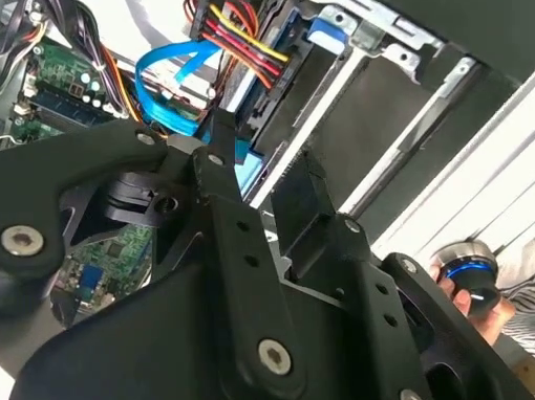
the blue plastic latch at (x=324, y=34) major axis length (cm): 1.7
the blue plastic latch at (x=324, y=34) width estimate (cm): 1.1
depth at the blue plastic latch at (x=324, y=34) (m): 0.181
